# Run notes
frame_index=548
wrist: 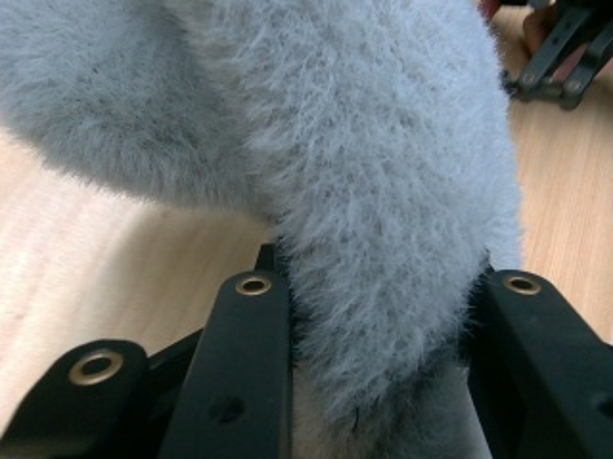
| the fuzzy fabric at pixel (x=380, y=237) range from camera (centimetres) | 7.4 |
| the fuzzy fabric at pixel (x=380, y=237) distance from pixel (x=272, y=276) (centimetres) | 2.2 |
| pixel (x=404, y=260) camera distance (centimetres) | 7.4 |
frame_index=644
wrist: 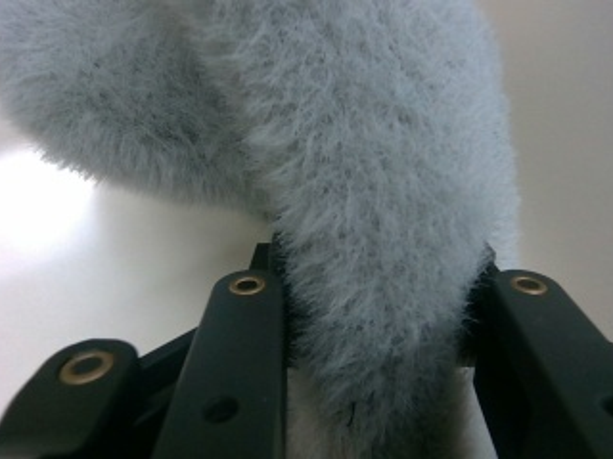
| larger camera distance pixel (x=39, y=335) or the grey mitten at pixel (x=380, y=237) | pixel (x=39, y=335) |
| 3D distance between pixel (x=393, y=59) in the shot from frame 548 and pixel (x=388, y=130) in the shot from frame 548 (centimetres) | 1.3 |
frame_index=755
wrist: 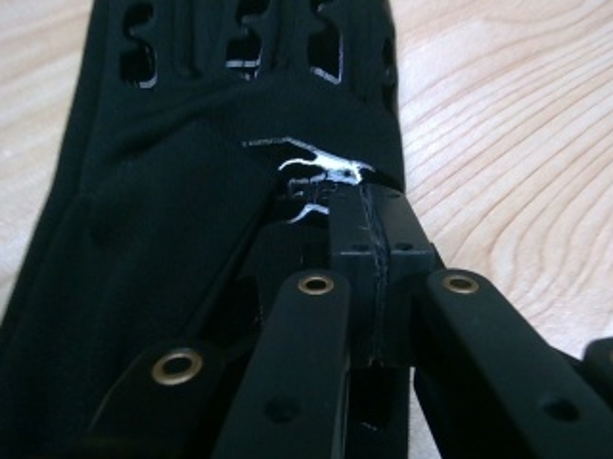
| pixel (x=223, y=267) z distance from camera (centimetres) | 9.7 |
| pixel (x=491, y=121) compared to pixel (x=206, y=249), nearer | pixel (x=206, y=249) |
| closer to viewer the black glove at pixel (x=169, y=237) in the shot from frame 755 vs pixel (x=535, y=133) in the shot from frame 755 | black glove at pixel (x=169, y=237) in the shot from frame 755 |
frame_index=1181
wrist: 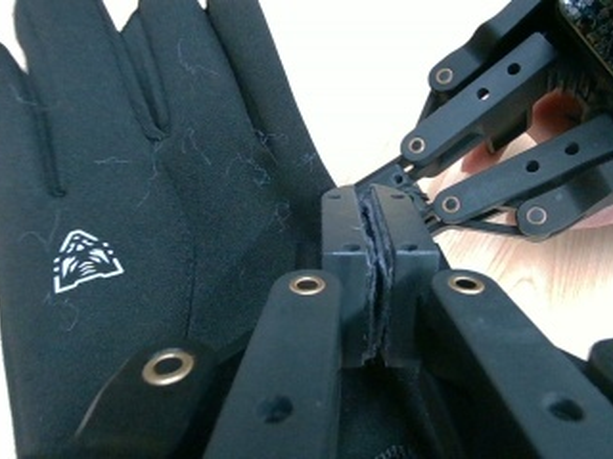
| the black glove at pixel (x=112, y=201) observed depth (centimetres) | 13.4 |
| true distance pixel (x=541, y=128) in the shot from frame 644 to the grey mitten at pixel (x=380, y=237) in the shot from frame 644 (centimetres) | 18.9 |
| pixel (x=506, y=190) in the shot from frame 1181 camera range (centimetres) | 10.6 |
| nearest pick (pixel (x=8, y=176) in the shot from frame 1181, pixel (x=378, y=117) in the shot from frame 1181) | pixel (x=8, y=176) in the shot from frame 1181 |
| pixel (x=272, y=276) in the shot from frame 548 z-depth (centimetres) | 8.1 |
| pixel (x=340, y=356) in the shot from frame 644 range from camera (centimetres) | 7.7 |
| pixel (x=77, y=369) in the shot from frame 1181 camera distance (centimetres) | 10.4 |
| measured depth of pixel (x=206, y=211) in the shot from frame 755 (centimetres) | 9.9 |
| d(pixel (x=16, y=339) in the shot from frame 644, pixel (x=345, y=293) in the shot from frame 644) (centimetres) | 13.4 |
